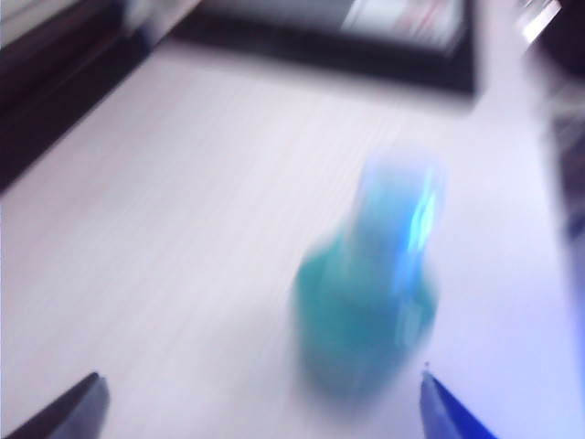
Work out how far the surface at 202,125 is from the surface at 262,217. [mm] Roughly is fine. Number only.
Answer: 93
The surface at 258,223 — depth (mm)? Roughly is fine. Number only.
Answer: 236
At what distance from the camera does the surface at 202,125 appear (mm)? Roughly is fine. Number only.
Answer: 289
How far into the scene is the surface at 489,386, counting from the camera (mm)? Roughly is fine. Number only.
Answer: 183
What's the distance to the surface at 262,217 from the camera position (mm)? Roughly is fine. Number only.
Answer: 240
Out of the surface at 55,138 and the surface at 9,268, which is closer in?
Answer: surface at 9,268
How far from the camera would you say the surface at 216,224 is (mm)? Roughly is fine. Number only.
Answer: 235
